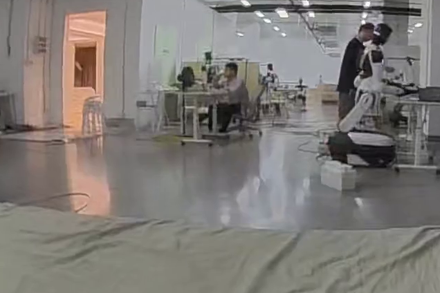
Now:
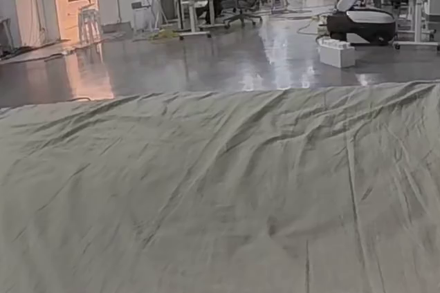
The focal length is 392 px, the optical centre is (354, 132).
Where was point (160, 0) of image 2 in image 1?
[165, 101]
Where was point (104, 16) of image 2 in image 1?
[108, 109]
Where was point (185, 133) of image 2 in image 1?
[201, 275]
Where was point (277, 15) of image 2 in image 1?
[278, 128]
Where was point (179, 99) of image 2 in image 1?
[191, 231]
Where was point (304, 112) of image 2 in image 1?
[320, 261]
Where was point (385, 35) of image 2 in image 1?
[385, 157]
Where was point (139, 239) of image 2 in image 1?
out of view
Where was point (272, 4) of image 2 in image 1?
[273, 116]
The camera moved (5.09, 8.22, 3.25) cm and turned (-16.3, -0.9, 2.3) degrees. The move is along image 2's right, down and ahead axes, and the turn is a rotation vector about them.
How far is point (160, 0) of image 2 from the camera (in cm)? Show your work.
Same point in image 1: (165, 101)
Lens distortion: too large to triangulate
Depth by eye ~ 617.6 cm
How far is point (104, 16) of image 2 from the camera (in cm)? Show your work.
Same point in image 1: (108, 109)
Lens distortion: too large to triangulate
Depth by eye ~ 600.3 cm
